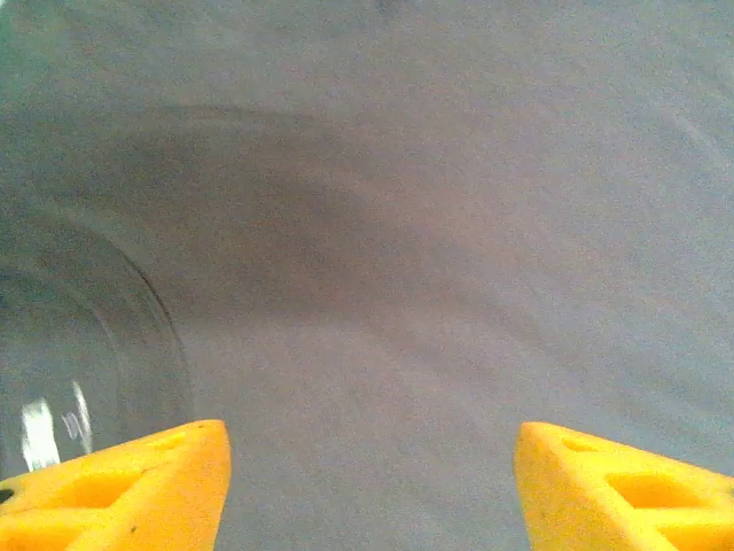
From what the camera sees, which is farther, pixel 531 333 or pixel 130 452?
pixel 531 333

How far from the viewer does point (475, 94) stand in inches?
10.01

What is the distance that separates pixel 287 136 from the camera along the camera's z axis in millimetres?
228

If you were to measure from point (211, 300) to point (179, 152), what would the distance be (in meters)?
0.07

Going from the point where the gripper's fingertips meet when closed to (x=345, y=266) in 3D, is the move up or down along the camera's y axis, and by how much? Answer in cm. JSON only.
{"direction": "up", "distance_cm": 4.0}

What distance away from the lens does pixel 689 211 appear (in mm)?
263

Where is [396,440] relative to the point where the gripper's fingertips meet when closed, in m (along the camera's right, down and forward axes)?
(0.013, 0.039, 0.111)

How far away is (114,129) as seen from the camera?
21.3 centimetres

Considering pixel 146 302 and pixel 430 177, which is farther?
pixel 430 177

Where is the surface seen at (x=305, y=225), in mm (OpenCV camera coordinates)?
(-29, -25, 220)

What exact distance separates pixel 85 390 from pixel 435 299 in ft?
0.52

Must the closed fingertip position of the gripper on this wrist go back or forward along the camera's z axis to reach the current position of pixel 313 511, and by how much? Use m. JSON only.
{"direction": "forward", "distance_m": 0.098}

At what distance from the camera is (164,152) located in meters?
0.21

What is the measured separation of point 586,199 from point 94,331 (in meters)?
0.26

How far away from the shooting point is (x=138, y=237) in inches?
8.05

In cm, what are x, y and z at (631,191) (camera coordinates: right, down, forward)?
(15.3, -5.0, 25.9)

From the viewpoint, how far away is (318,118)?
23.4 cm

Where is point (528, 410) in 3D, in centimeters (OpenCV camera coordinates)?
(7.9, 6.4, 21.8)

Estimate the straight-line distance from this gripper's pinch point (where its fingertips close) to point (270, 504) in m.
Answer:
0.12

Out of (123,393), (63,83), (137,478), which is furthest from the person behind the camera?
(63,83)

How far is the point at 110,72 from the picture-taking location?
219mm

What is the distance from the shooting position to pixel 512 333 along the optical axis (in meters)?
0.23

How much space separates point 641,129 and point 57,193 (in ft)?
1.04

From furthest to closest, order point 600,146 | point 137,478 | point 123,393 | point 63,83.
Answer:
point 600,146
point 63,83
point 123,393
point 137,478

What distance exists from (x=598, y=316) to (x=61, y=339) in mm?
255

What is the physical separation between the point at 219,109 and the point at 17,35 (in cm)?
9.9

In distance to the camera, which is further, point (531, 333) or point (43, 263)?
point (531, 333)
